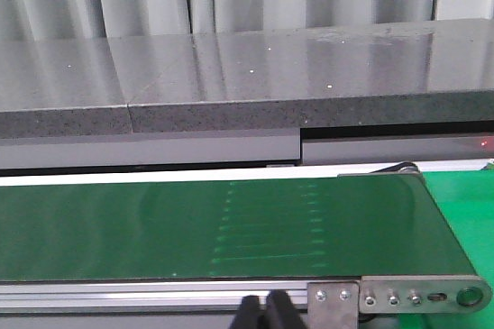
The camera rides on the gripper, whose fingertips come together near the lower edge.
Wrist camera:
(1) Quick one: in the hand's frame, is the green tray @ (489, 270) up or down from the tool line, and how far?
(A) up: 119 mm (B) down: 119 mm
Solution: (B)
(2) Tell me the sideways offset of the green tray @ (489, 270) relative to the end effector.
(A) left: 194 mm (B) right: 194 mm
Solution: (B)
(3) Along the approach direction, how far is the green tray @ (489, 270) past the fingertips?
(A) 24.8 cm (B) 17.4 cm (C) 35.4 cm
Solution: (A)
